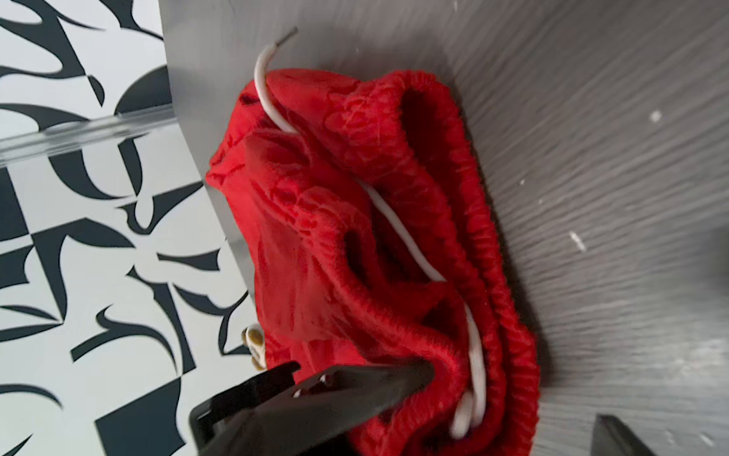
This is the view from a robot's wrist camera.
Operator: closer to camera: the surface at (x=504, y=421) or the surface at (x=536, y=249)?
Robot: the surface at (x=536, y=249)
Operator: closer to camera: the surface at (x=259, y=125) or the surface at (x=514, y=100)?
Robot: the surface at (x=514, y=100)
Operator: At what distance from the camera does the surface at (x=525, y=309) appear? No need to be exact.
Robot: approx. 6 in
